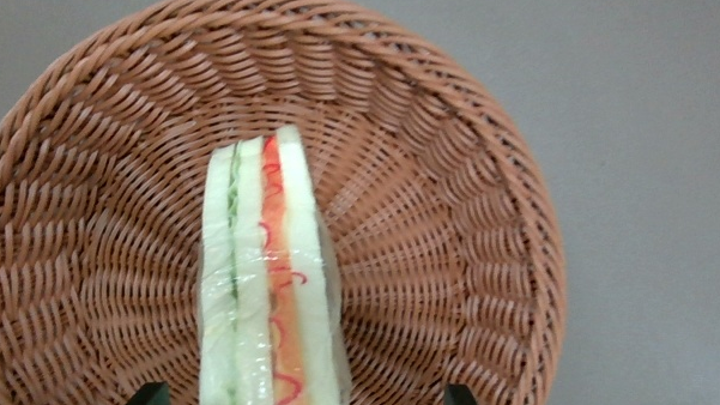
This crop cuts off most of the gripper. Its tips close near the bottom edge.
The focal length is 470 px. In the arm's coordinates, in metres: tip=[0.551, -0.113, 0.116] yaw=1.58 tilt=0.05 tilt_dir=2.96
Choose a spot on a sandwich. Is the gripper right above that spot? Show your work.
Sandwich: pixel (271, 307)
Where the gripper would land: (310, 391)
Offset right in the picture ≈ -0.015 m
Offset up in the picture ≈ 0.027 m
Picture right, in the arm's axes = (cos(yaw), sin(yaw)) = (cos(1.58), sin(1.58)) = (-0.009, 1.000)
Picture up, in the arm's axes = (-sin(yaw), cos(yaw)) = (-1.000, -0.009)
Move = offset right × picture right + offset up × picture up = -0.015 × (-0.009, 1.000) + 0.027 × (-1.000, -0.009) = (-0.027, -0.015) m
Target = tip + move = (0.551, -0.113) + (-0.027, -0.015) = (0.524, -0.128) m
Length of the move = √((-0.027)² + (-0.015)²) = 0.031 m
Lined up (within 0.02 m)? 0.031 ≥ 0.02, so no
